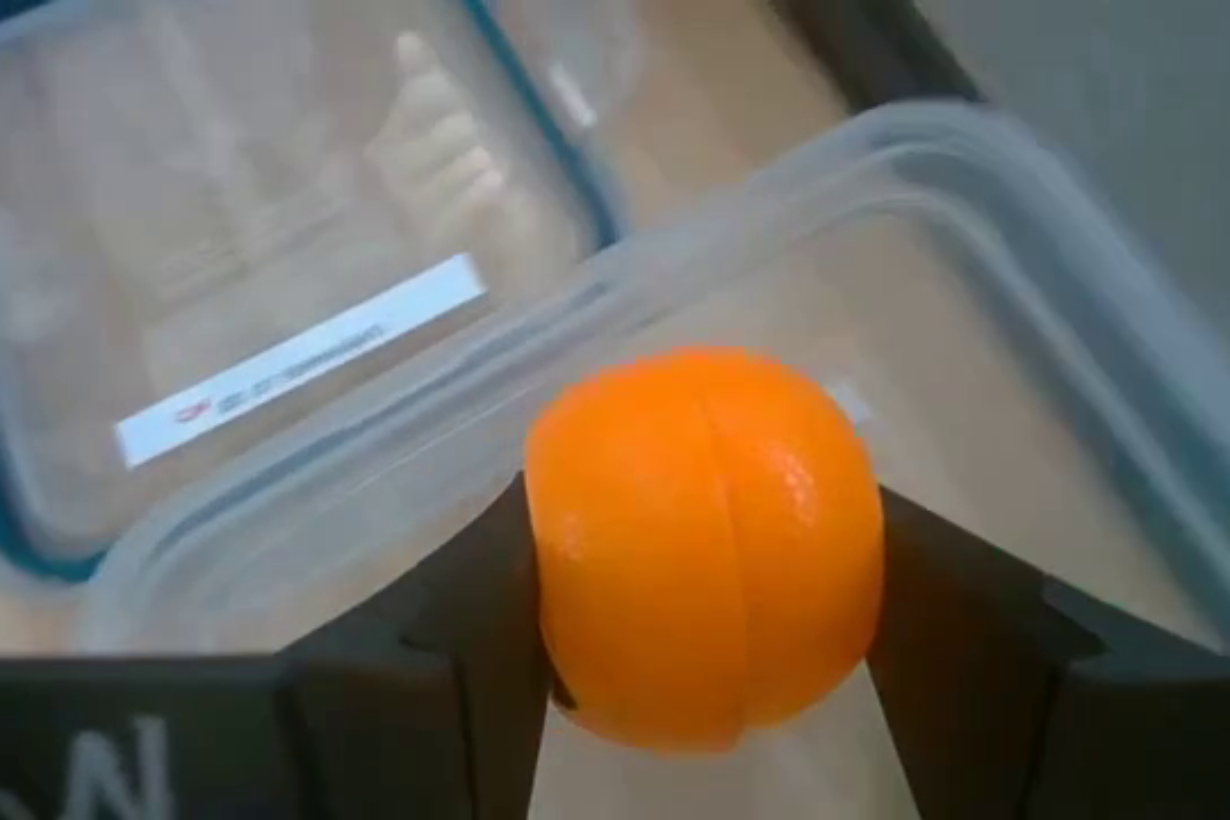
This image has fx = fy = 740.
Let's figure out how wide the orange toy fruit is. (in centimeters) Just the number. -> 4
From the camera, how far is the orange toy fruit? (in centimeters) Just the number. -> 8
